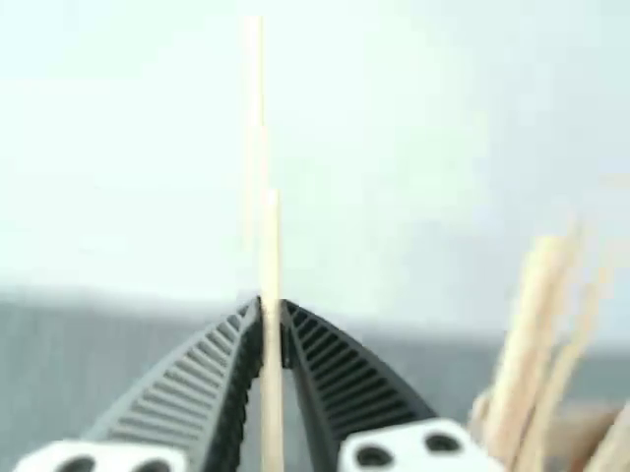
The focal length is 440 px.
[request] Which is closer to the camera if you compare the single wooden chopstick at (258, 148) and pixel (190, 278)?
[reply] single wooden chopstick at (258, 148)
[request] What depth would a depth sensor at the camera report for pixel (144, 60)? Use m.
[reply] 0.311
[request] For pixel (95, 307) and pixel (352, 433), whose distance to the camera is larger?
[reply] pixel (95, 307)
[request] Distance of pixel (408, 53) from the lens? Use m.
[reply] 0.325
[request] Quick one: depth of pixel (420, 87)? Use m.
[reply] 0.339
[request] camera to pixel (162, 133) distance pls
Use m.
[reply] 0.339
